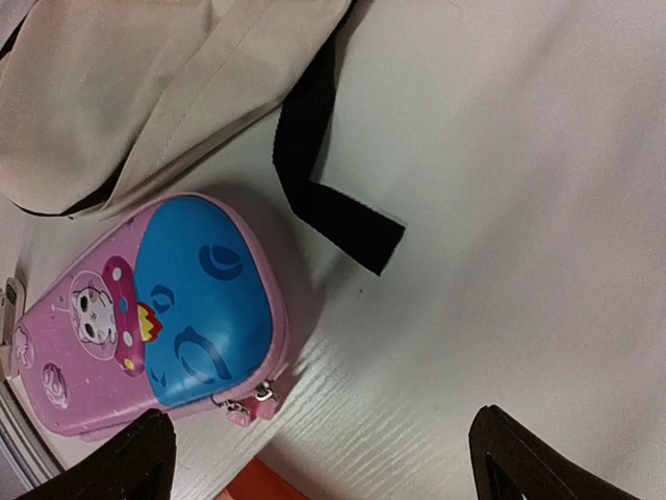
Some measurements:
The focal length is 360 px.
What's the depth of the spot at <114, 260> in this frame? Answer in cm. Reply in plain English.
It's 14.8 cm away.
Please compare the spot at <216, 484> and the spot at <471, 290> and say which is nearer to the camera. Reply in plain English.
The spot at <471, 290> is closest.
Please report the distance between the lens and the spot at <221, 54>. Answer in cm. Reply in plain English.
It's roughly 13.7 cm from the lens.
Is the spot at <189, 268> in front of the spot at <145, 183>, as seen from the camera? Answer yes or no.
Yes
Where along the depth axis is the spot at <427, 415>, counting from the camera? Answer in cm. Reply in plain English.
Maybe 15.4 cm.
